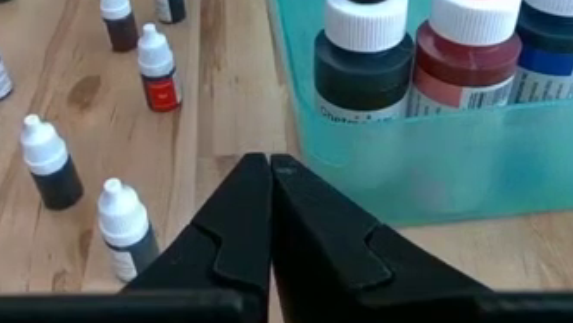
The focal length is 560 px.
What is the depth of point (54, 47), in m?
0.359
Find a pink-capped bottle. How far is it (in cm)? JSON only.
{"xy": [470, 44], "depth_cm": 18.1}
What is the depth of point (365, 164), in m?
0.196
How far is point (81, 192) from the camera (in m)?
0.258
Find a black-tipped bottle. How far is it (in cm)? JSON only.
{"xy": [361, 44], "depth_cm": 18.7}
